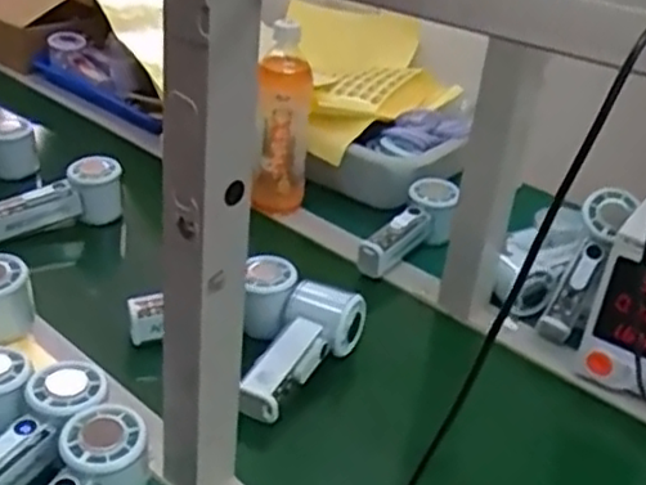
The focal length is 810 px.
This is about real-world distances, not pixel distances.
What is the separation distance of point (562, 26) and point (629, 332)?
446 mm

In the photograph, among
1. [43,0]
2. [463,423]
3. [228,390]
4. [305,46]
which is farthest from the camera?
[43,0]

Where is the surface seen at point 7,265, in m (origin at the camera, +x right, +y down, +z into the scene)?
(-0.277, 0.020, 0.704)

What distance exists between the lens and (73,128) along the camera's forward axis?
1.352 m

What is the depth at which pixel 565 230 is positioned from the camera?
2.934 ft

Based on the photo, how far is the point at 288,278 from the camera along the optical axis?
0.759m

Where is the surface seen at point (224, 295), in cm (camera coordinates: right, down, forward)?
(-6.1, 3.3, 50.4)

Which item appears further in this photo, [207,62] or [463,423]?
[463,423]

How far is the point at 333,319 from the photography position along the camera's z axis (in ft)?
2.407

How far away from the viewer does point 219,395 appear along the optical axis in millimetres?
556

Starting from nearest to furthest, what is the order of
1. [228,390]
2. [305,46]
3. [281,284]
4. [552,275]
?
[228,390] → [281,284] → [552,275] → [305,46]

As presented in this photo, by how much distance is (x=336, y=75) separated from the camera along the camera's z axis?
1.120m

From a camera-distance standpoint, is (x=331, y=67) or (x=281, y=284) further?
(x=331, y=67)

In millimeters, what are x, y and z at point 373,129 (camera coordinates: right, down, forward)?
(63, -141, 1012)

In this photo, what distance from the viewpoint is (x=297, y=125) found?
0.925 metres

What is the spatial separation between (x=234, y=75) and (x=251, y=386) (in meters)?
0.309

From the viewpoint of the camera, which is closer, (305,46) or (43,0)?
(305,46)

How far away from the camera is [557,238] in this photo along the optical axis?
0.885m

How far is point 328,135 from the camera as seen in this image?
95.6 centimetres

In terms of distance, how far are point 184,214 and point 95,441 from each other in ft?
0.617

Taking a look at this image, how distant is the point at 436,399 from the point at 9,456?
507mm

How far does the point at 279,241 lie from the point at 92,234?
224mm

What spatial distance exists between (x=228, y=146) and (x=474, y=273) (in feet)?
1.376
